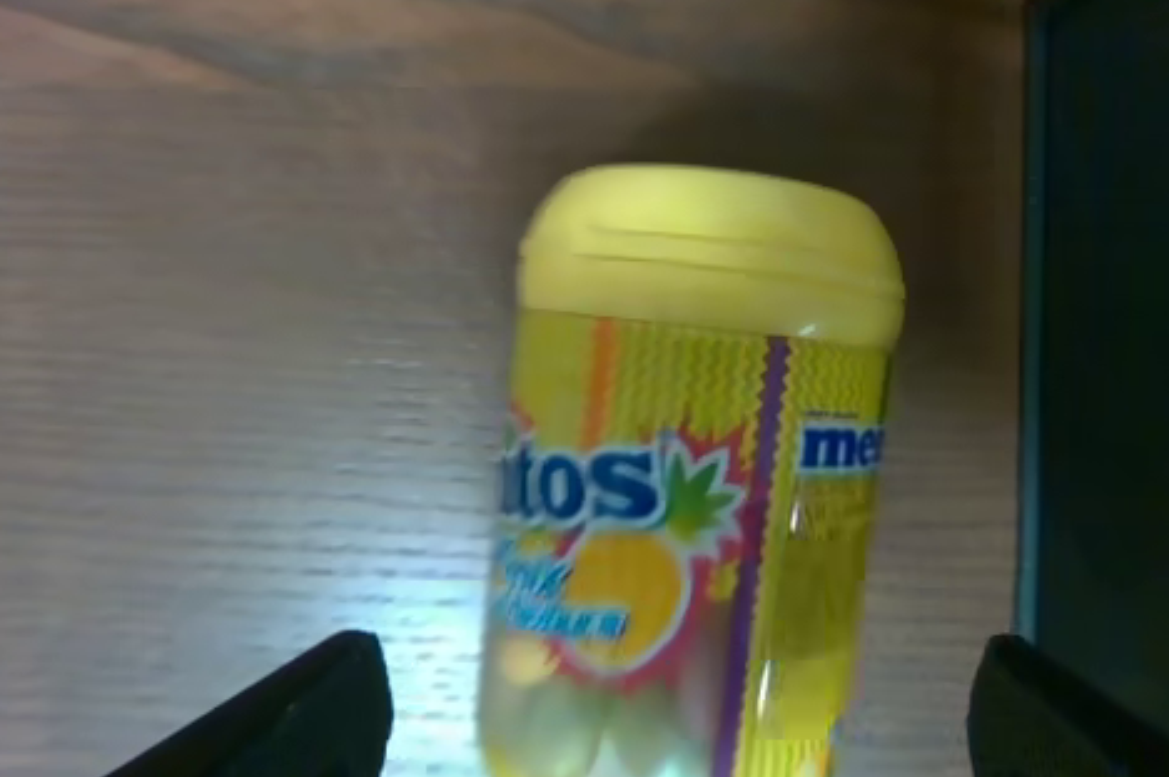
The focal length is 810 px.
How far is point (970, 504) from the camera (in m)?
0.16
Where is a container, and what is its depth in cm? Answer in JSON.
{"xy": [706, 329], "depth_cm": 9.8}
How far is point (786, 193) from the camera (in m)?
0.10
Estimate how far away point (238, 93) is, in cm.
14.8
